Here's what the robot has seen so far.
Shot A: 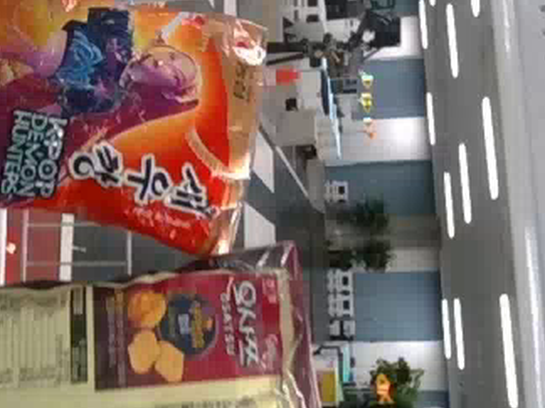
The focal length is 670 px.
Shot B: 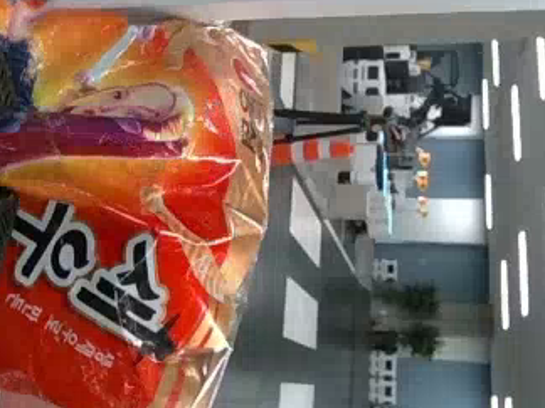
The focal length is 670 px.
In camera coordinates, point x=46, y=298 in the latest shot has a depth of 0.19 m.
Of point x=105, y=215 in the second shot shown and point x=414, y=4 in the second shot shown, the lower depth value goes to point x=105, y=215 in the second shot shown.
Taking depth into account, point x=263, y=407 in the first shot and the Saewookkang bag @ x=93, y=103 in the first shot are 0.21 m apart.
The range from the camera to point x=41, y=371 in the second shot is 0.19 m.
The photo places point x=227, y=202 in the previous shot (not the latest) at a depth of 0.42 m.
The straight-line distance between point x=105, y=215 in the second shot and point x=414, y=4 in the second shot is 0.13 m.
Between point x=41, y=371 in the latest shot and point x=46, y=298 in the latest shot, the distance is 0.02 m.
